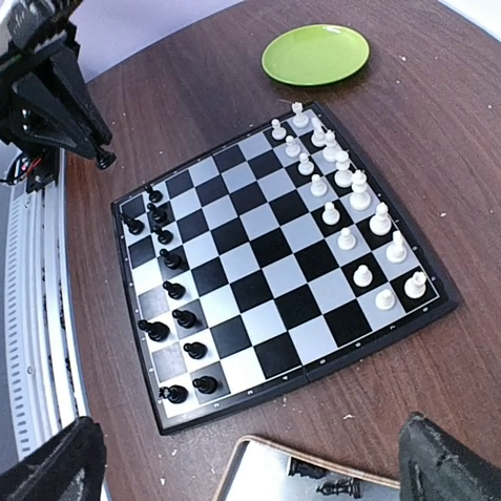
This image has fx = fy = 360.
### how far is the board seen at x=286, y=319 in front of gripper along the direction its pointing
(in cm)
18.6 centimetres

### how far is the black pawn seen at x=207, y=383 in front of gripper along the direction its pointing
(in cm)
15.1 centimetres

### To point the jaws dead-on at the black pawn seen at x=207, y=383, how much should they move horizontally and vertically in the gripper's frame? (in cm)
Left: 3.2 centimetres, down: 12.9 centimetres

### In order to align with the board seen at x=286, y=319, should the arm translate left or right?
Right

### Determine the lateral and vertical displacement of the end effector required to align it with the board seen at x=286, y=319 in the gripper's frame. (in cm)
Right: 3.3 centimetres, down: 8.6 centimetres

